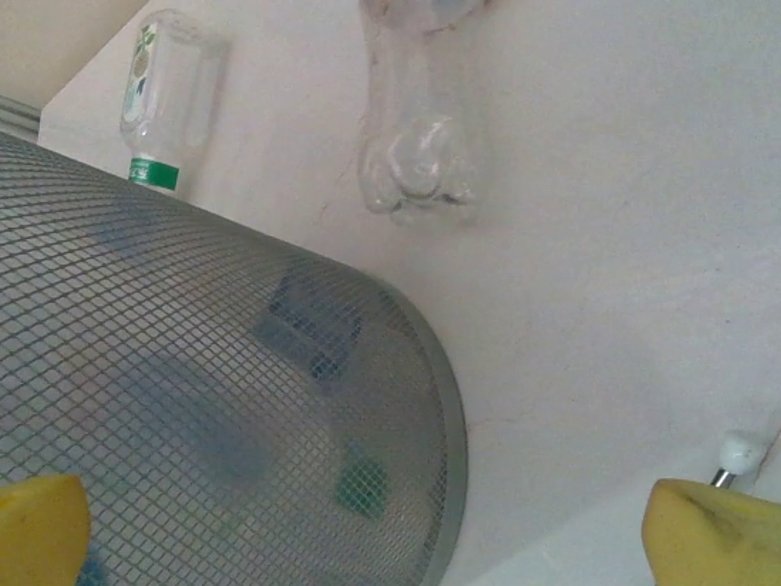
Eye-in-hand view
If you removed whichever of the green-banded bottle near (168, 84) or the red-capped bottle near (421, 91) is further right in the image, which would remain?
the green-banded bottle
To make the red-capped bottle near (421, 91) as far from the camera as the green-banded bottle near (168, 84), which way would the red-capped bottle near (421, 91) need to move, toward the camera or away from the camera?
away from the camera
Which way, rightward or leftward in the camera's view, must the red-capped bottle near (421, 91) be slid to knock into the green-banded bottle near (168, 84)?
leftward
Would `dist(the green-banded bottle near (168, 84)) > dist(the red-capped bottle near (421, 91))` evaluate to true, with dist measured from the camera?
yes
